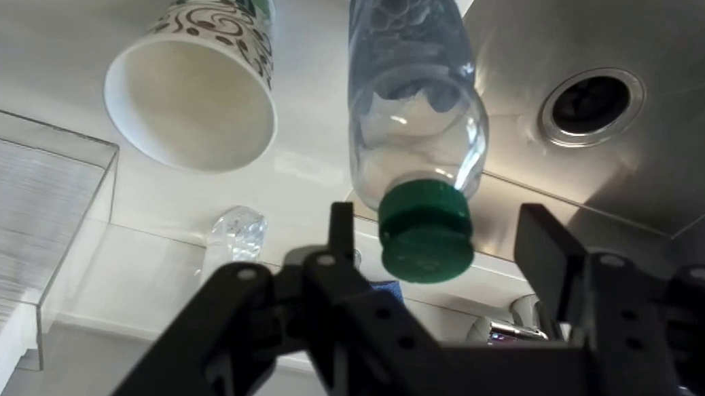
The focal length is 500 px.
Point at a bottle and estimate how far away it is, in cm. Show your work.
Pixel: (416, 108)
Edges: (349, 111), (484, 111)
Size in the image = 484 - 349 = 135 px
True size ≈ 5.0 cm
Distance = focal length × true size / size in the image = 500 × 5.0 / 135 = 18.5 cm
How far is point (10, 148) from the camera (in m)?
0.409
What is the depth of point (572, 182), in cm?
69.8
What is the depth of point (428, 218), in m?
0.152
